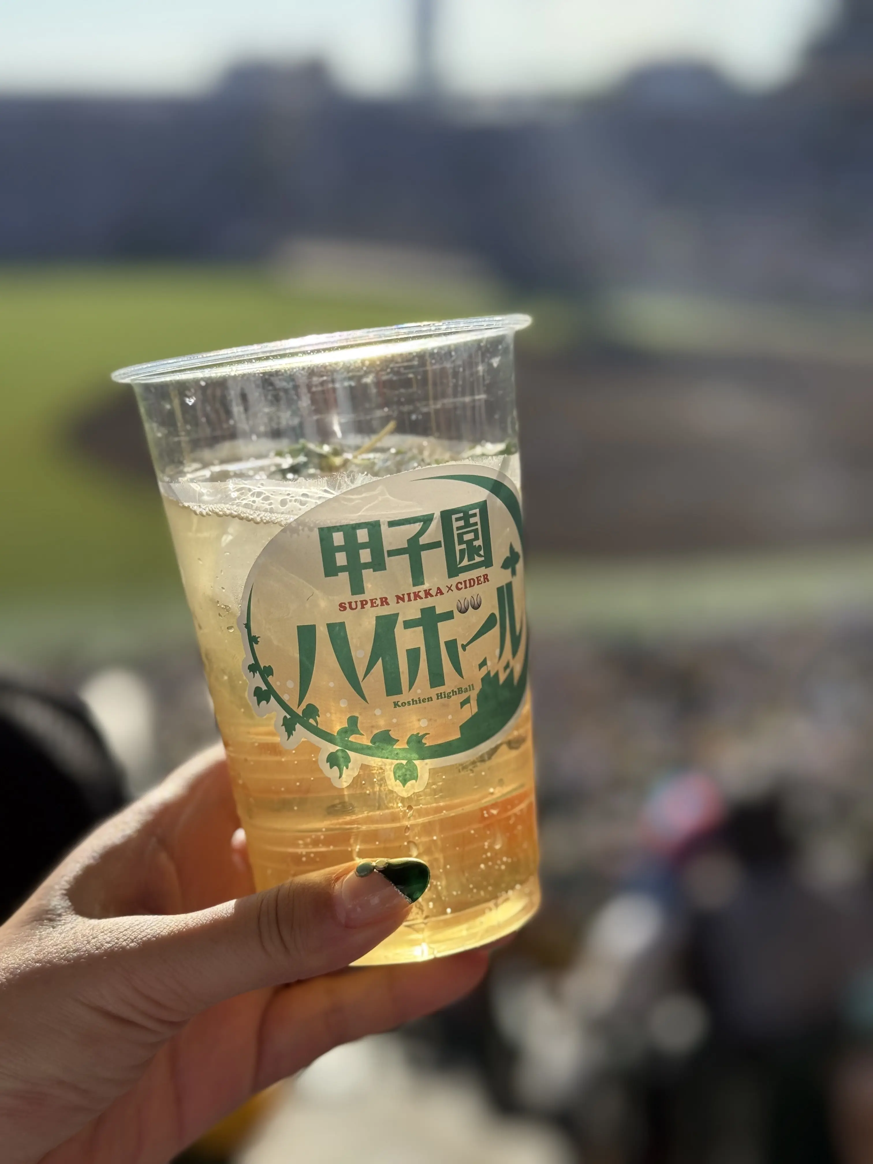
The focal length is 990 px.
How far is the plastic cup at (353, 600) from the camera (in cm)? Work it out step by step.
Edge pixels: (320, 334), (397, 962)
Physical size ≈ 13.2 cm
Size in the image = √((397 - 320)² + (962 - 334)²) = 633 px
Depth = focal length · physical size / size in the image = 990 · 13.2 / 633 = 20.6 cm
